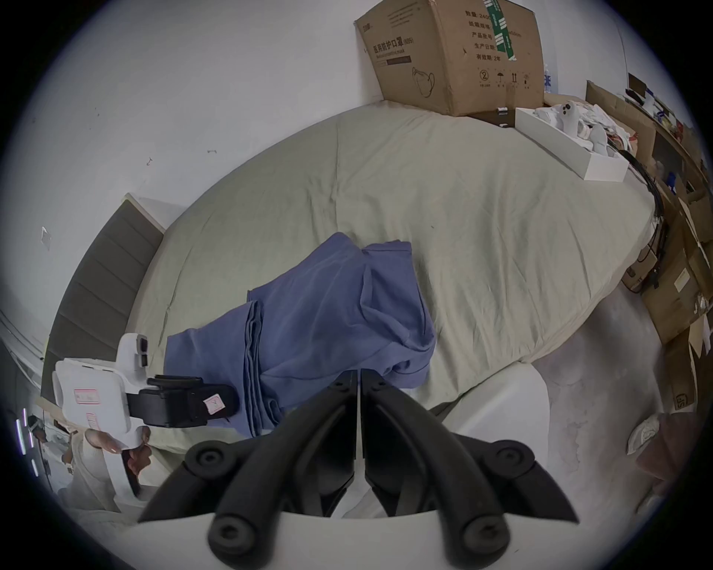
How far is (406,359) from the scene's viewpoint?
0.573 ft

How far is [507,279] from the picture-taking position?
195 millimetres

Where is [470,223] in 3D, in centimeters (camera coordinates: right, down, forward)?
(15.2, -8.3, 24.8)

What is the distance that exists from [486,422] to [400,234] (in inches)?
9.28

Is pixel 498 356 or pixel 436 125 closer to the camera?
pixel 498 356

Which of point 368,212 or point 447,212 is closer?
point 447,212

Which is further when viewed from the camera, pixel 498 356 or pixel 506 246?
pixel 506 246

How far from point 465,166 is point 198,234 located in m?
0.75

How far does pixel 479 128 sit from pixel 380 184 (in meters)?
0.37

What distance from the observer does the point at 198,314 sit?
1.091 ft

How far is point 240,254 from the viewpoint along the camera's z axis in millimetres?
379

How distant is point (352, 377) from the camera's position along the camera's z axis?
0.325 feet

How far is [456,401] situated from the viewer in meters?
0.16

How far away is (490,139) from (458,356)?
1.635 feet

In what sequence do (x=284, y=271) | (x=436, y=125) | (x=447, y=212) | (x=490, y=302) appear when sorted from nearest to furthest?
(x=490, y=302), (x=447, y=212), (x=284, y=271), (x=436, y=125)

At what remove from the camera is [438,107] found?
51.1 centimetres

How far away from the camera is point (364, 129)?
1.822 ft

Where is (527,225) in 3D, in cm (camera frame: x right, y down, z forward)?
(23.2, -8.1, 21.8)

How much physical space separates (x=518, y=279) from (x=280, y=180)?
58.0cm

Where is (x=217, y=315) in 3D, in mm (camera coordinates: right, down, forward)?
(-239, 53, 311)

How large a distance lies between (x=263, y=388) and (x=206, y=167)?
3.914 feet

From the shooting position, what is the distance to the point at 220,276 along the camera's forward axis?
36.8cm

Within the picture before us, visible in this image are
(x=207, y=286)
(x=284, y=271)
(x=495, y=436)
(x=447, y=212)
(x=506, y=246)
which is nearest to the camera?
(x=495, y=436)
